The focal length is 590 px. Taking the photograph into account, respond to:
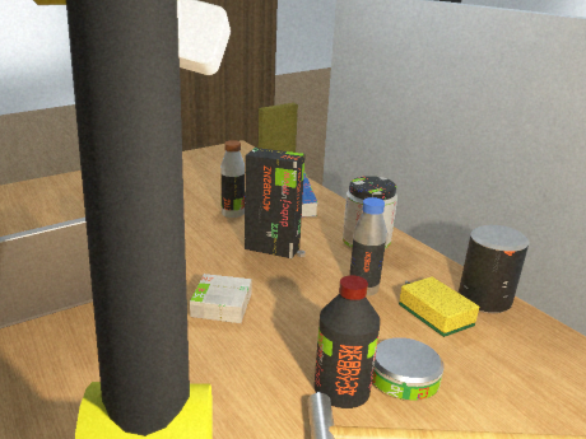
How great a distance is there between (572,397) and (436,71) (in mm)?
813

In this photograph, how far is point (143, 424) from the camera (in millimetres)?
405

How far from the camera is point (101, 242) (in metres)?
0.371

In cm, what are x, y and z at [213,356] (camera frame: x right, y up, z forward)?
(-10.7, -18.3, 76.4)

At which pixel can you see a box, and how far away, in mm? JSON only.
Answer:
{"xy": [273, 201], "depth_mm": 978}

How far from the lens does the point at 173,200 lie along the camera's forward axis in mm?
378

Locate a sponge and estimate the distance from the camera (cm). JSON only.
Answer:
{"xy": [438, 306], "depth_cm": 84.4}

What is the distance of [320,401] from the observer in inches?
26.24

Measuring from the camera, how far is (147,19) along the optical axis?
337 millimetres

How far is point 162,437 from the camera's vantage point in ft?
1.342

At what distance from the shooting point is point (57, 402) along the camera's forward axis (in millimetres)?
665

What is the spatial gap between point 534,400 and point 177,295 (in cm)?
51.9

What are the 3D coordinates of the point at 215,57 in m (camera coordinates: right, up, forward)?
(-0.072, 0.146, 0.537)

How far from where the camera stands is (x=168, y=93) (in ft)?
1.176
